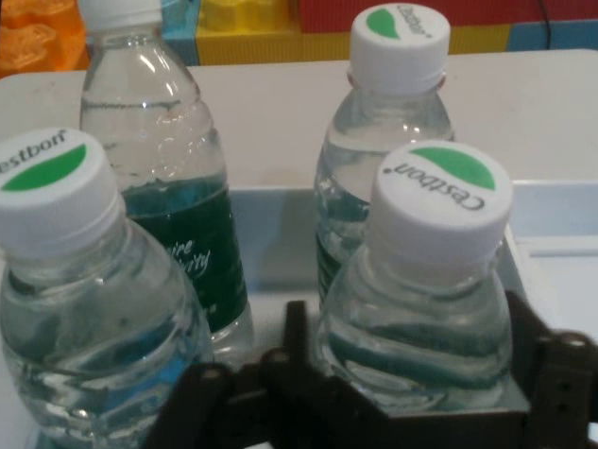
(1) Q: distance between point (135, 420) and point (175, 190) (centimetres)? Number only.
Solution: 9.7
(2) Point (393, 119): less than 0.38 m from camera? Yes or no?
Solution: yes
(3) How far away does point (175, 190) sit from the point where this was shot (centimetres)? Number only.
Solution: 23.4
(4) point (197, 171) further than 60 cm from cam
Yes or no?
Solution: no
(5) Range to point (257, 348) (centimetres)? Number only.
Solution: 32.0
